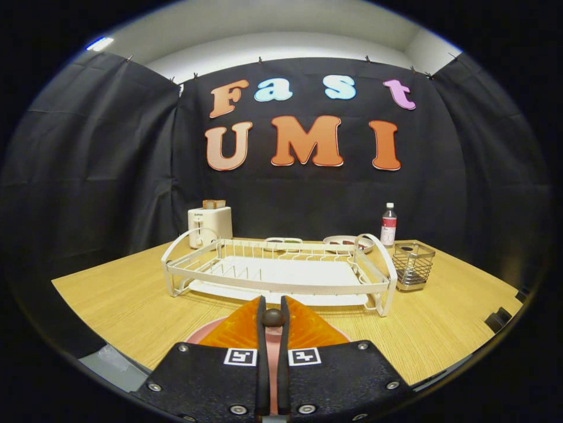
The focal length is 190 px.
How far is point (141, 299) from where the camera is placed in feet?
0.80

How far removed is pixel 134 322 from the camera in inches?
6.76

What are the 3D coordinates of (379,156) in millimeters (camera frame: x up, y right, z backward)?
(305, 475, -806)

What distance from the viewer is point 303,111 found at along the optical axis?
84.5cm

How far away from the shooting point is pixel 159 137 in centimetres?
82.8

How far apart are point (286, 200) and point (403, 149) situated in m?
0.68

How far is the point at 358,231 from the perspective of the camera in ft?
2.75

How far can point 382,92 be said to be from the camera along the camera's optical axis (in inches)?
30.09

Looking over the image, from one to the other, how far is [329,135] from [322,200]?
36.4 centimetres

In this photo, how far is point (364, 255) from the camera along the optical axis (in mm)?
381

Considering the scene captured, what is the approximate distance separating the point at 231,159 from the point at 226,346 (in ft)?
3.11

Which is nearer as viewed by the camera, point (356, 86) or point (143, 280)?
point (143, 280)

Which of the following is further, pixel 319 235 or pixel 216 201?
pixel 319 235

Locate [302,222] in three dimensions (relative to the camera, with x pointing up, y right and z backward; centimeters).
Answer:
(-6.0, 9.9, -88.0)

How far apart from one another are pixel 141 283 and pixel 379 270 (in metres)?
0.47

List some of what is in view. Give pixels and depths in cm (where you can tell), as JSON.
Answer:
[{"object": "wire basket", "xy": [413, 265]}, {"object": "table", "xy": [125, 305], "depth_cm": 20.6}, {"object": "white dish rack", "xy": [278, 275], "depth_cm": 41.3}, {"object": "white toaster", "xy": [209, 225], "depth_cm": 58.9}, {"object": "spoon", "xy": [272, 318]}, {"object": "bottle", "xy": [388, 224], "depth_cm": 63.7}]

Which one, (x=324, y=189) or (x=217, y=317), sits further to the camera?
(x=324, y=189)

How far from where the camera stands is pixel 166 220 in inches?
34.13
